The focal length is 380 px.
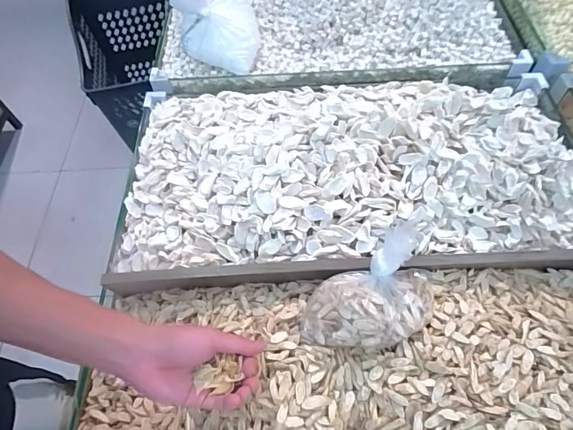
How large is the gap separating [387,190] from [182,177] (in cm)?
32.5

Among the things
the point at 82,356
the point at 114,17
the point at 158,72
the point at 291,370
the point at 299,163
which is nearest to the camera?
the point at 82,356

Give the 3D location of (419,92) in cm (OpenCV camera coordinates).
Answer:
(24.0, -22.1, 68.5)

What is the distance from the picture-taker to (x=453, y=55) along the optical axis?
0.795m

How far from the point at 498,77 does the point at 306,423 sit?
714 millimetres

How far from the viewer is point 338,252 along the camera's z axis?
51.9 cm

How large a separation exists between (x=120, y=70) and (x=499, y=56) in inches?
54.52

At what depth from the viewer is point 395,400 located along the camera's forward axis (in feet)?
1.347

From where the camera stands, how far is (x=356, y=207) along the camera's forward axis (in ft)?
1.798

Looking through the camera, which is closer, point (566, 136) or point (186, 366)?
point (186, 366)

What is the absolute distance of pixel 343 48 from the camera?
0.803 metres

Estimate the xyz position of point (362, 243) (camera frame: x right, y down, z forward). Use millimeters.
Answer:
(105, 39, 523)

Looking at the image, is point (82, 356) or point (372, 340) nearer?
point (82, 356)

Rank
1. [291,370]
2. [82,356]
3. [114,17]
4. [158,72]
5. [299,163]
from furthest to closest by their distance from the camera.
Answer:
[114,17] > [158,72] > [299,163] > [291,370] > [82,356]

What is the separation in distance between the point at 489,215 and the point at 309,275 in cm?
27.7

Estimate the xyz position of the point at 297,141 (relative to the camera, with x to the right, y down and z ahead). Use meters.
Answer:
(0.017, -0.114, 0.589)

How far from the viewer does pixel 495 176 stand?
557mm

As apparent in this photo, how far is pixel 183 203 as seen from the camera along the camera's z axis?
1.943 feet

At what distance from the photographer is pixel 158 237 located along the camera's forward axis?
567mm

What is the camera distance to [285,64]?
0.807m

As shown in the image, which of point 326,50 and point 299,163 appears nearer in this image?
point 299,163

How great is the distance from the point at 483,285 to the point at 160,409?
1.455 ft

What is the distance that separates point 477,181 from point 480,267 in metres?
0.129
